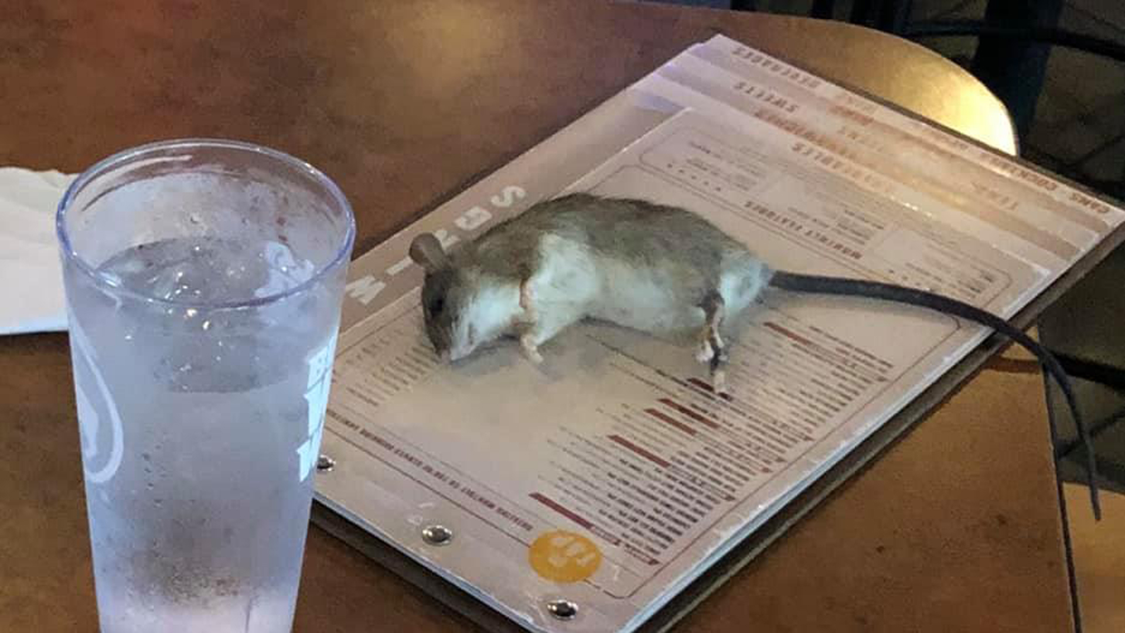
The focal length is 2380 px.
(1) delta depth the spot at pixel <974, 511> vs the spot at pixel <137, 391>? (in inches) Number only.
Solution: 5.7
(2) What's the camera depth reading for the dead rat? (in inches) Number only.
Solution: 33.8
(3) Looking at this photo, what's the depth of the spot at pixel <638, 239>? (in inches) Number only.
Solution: 34.2
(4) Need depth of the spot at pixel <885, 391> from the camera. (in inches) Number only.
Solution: 33.0
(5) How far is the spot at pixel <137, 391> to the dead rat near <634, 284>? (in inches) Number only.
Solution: 9.8
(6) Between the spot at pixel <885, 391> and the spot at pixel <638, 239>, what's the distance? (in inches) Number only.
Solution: 4.2
